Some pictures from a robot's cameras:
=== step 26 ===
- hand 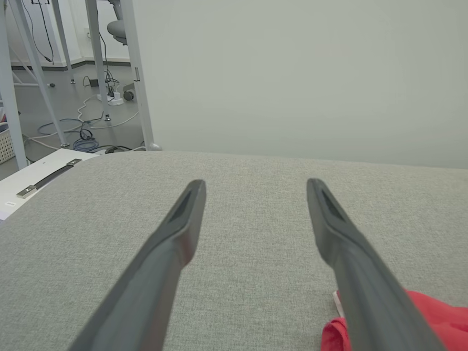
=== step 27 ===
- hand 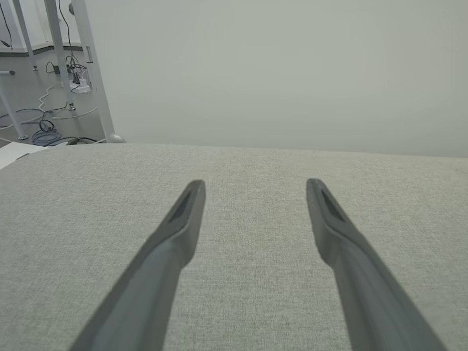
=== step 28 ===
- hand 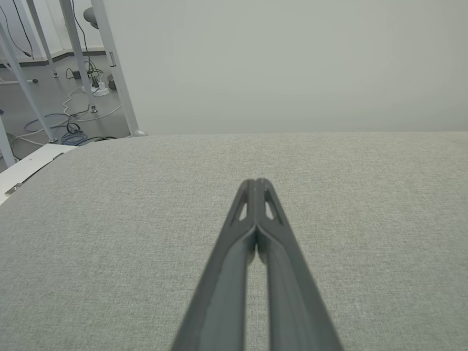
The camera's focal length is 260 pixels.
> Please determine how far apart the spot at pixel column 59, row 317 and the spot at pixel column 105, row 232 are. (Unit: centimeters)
Around 8.9 cm
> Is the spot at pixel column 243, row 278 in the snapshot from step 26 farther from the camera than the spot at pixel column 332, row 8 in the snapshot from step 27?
No
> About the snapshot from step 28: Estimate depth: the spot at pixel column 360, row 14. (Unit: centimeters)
Around 50.4 cm
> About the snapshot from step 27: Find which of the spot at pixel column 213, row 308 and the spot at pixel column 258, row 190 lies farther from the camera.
The spot at pixel column 258, row 190
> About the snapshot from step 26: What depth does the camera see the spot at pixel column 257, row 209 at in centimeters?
Around 33.2 cm
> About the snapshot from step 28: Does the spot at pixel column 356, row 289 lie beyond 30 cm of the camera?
No
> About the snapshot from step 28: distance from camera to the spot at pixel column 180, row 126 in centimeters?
Around 72.7 cm
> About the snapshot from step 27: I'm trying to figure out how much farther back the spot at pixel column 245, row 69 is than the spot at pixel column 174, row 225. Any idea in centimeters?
Around 47.1 cm
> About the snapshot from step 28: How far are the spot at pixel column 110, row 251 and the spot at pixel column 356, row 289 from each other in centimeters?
Around 23.3 cm
